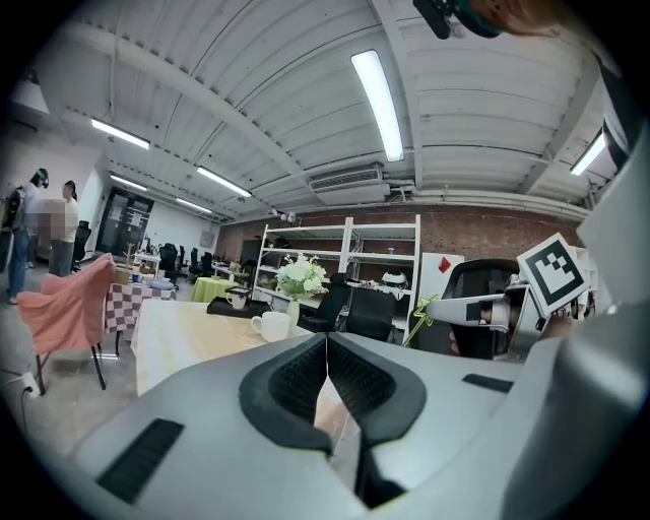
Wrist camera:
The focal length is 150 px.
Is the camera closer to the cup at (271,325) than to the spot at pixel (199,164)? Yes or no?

yes

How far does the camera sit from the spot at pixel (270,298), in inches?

139.1 inches

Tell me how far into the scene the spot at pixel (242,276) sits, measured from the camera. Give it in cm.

379.2 centimetres

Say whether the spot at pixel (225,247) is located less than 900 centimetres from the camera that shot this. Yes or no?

yes

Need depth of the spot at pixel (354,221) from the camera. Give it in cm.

296.2 centimetres

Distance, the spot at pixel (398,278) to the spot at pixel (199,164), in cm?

431.0 centimetres

